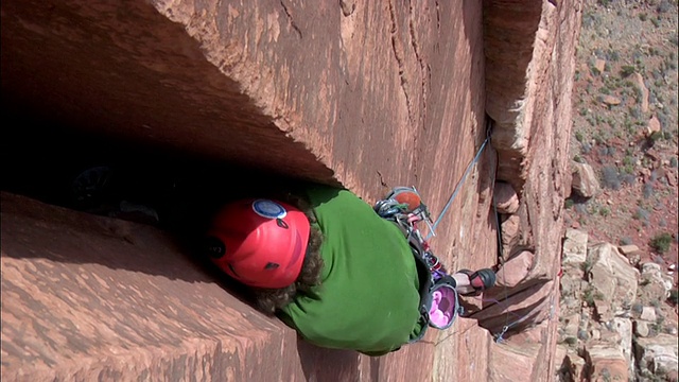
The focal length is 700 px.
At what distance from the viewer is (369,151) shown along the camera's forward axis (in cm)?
245

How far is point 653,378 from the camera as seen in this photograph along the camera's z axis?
13.3 meters

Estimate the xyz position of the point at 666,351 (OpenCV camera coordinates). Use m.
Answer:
(6.31, 3.10, 13.56)

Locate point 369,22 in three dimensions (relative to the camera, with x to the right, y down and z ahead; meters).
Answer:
(0.09, -0.51, 2.12)

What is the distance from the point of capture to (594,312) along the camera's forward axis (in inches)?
572

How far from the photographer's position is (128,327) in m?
1.28

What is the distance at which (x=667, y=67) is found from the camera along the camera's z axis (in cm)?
2369

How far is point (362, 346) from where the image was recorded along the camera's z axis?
2.18 metres

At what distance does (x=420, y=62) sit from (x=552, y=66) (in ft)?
11.2

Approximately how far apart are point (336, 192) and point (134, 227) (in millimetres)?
659

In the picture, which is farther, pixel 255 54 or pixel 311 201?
pixel 311 201

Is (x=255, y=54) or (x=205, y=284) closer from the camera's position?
(x=255, y=54)

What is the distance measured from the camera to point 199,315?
1603 millimetres

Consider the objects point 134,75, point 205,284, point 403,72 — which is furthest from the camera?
point 403,72

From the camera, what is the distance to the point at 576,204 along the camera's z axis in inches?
786

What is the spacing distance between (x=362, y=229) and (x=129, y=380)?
3.48 ft

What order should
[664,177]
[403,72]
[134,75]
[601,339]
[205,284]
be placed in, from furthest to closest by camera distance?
[664,177]
[601,339]
[403,72]
[205,284]
[134,75]

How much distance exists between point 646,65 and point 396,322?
951 inches

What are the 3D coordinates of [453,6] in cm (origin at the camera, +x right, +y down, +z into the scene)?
(54, -87, 334)

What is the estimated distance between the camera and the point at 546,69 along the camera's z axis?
17.6 feet

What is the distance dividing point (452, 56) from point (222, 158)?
2.04 metres

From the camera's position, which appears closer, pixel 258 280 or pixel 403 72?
pixel 258 280

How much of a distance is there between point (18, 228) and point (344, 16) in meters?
1.02
